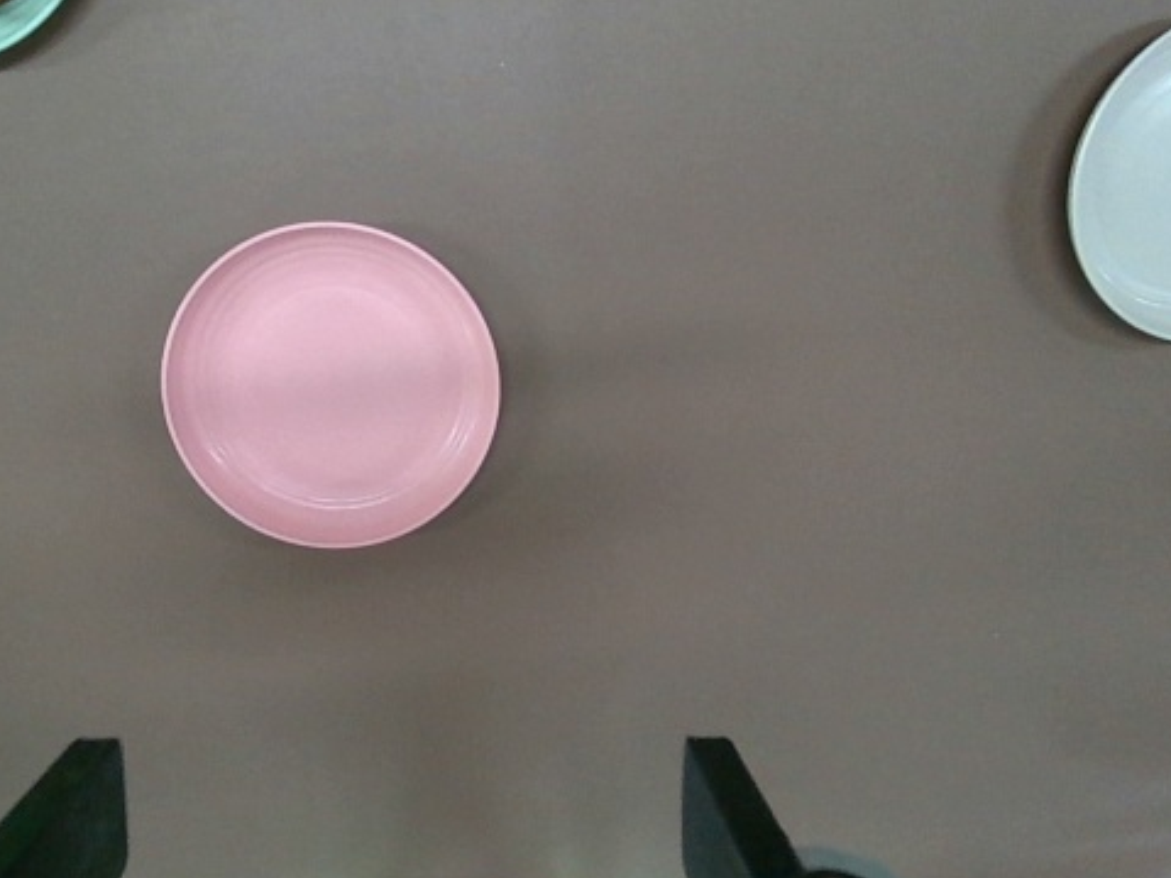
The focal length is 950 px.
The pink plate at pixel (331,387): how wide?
7.8 inches
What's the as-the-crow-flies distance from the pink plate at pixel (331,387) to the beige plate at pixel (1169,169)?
20.5 inches
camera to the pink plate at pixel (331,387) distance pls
23.0 inches
